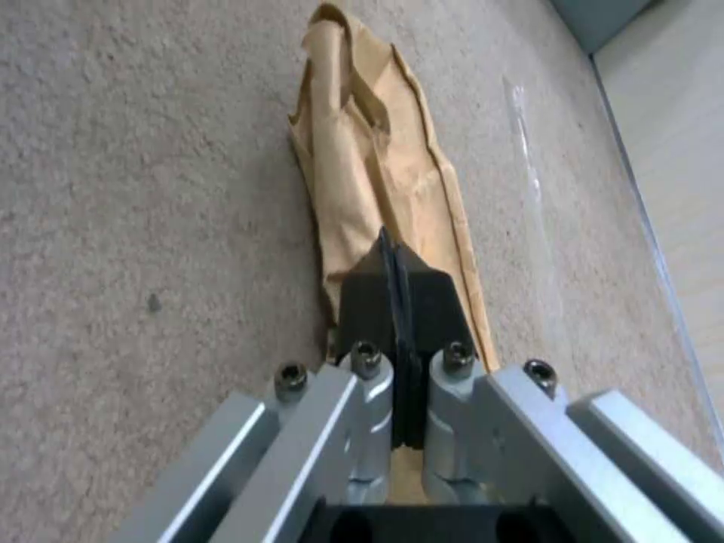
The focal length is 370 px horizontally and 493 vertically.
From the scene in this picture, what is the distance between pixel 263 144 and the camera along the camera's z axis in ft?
0.64

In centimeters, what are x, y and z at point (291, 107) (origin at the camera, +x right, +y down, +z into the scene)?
(-4.3, -7.2, 21.5)

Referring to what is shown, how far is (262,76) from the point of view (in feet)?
0.68

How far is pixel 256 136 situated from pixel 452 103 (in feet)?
0.70

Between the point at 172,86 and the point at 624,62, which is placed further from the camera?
the point at 624,62

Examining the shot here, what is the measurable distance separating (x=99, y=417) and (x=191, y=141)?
96mm

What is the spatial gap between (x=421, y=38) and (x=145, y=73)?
0.835 ft

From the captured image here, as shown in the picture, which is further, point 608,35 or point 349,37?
point 608,35

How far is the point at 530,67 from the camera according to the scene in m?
0.53

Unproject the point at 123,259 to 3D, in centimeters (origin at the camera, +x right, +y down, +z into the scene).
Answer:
(-9.1, -0.3, 13.7)

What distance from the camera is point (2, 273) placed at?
115mm

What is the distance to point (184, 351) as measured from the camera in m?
0.14

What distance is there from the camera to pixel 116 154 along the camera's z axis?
0.15m

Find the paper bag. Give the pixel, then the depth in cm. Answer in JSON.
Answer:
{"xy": [370, 173], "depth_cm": 17.3}

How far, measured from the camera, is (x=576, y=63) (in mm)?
741

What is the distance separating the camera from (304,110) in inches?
7.21

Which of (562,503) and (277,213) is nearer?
(562,503)

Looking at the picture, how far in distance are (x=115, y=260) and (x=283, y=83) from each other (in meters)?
0.12
